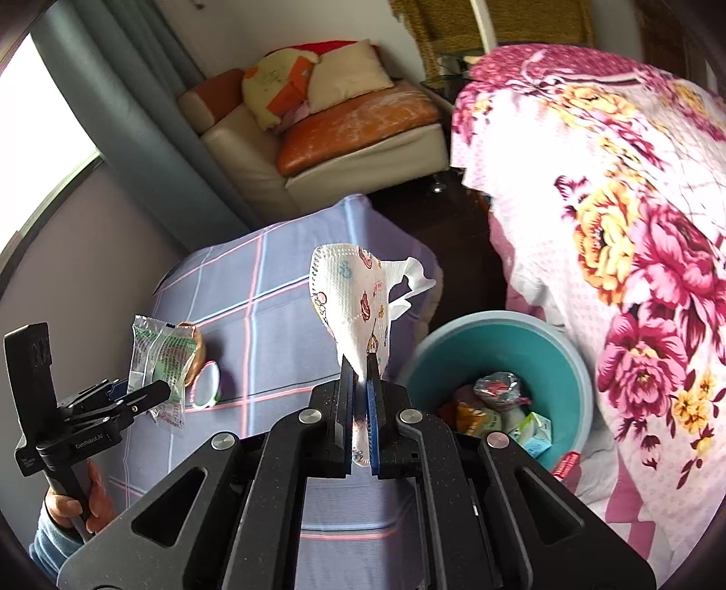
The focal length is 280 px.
- Camera distance of the surface at <224, 420>? Round it.
- About 0.30 m.
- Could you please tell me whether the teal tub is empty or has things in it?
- The teal tub has several small items in it.
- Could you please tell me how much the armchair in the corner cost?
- I'm sorry, but the photo doesn't show what the armchair cost.
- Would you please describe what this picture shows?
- A gripper holds up a patterned white item in a room with a cloth-covered surface, a round tub, a floral bedspread and an armchair, while a hand at the left holds another black gripper with a clear plastic packet.
